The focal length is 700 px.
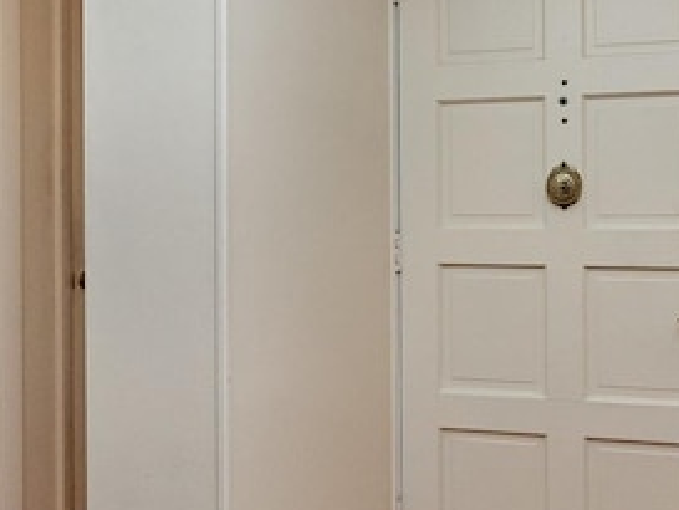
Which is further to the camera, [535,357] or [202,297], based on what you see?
[535,357]

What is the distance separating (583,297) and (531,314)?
16 centimetres

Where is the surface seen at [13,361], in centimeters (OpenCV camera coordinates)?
(-100, 33, 256)

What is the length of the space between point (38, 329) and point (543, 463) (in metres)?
1.74

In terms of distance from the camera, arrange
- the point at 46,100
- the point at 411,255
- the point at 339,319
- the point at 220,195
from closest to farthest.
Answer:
1. the point at 220,195
2. the point at 339,319
3. the point at 411,255
4. the point at 46,100

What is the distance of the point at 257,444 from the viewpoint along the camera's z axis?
4.68 ft

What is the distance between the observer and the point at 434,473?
6.92 ft

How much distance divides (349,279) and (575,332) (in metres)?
0.65

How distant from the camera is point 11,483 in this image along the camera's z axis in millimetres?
2577

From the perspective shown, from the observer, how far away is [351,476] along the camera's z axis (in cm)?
187

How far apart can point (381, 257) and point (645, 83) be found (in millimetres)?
886

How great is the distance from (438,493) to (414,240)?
0.75 meters

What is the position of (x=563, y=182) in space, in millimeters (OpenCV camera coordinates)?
(629, -200, 1858)

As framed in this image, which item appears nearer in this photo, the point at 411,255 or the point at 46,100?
the point at 411,255

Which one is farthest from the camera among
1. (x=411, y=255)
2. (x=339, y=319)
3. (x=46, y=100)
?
(x=46, y=100)

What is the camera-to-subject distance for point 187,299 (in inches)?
52.6

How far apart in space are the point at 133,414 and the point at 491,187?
1092 millimetres

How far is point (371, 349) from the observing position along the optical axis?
1978 millimetres

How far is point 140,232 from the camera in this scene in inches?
54.0

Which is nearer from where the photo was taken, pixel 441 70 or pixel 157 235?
pixel 157 235

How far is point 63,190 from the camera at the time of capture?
2707 millimetres

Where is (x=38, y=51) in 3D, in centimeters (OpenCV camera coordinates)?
(-97, -70, 260)

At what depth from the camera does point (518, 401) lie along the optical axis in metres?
1.98
